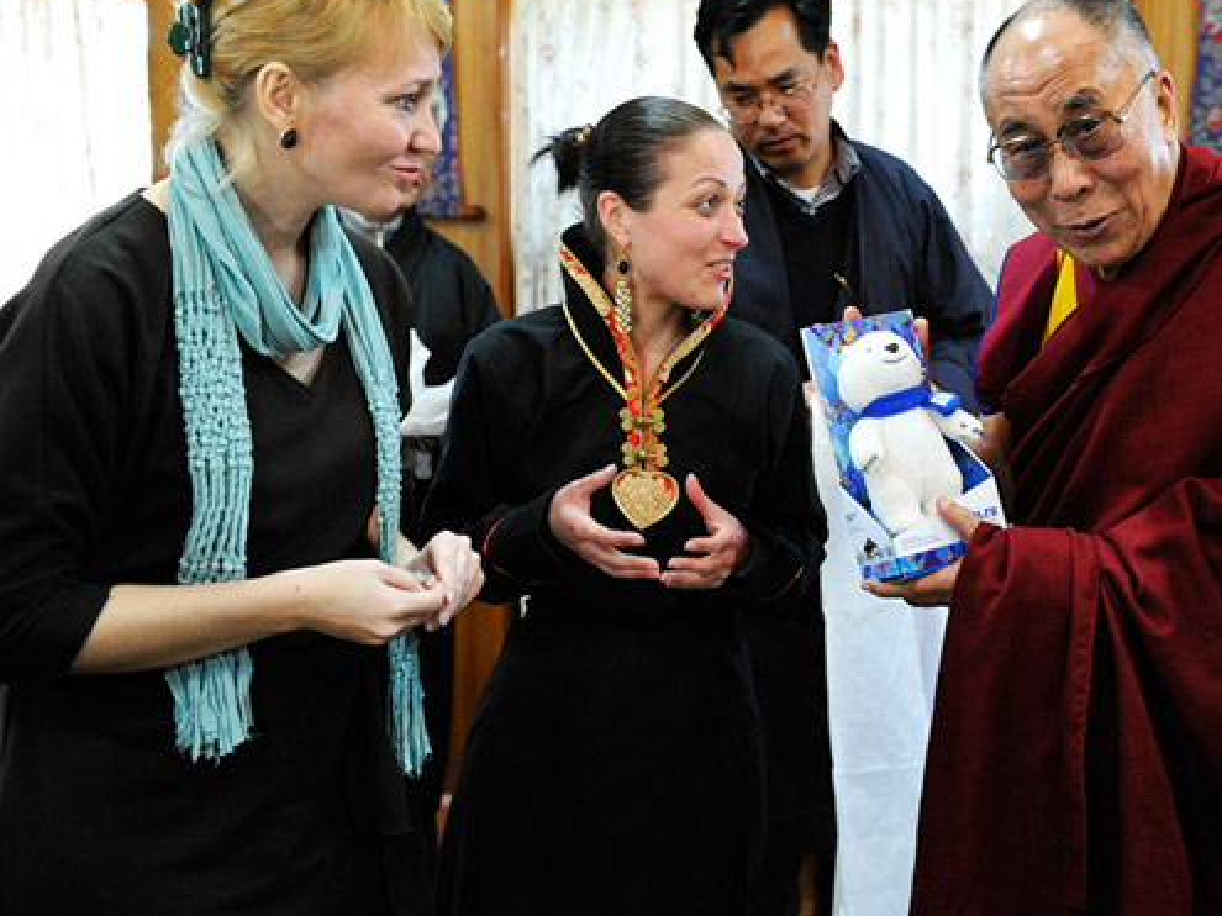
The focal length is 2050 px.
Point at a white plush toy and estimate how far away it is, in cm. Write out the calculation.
Pixel: (902, 428)
Endpoints: (875, 332), (924, 517)
Apparent size = √((924 - 875)² + (517 - 332)²) = 191 px
Physical size ≈ 20.6 cm
Distance = focal length × physical size / apparent size = 2050 × 20.6 / 191 = 221.1 cm
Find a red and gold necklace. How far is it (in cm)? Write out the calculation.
Pixel: (638, 403)
Endpoints: (566, 248), (657, 522)
Apparent size = √((657 - 566)² + (522 - 248)²) = 289 px
Physical size ≈ 35.0 cm
Distance = focal length × physical size / apparent size = 2050 × 35.0 / 289 = 248.3 cm
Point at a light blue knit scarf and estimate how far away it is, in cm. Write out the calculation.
Pixel: (225, 428)
Endpoints: (211, 141), (245, 739)
Apparent size = √((245 - 211)² + (739 - 141)²) = 599 px
Physical size ≈ 57.5 cm
Distance = focal length × physical size / apparent size = 2050 × 57.5 / 599 = 196.8 cm
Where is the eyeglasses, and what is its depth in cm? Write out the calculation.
Pixel: (1067, 137)
Endpoints: (998, 171), (1156, 75)
Apparent size = √((1156 - 998)² + (171 - 75)²) = 185 px
Physical size ≈ 19.7 cm
Distance = focal length × physical size / apparent size = 2050 × 19.7 / 185 = 218.3 cm
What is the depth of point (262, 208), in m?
2.050
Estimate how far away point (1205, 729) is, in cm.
206.9
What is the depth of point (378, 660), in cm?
217.7
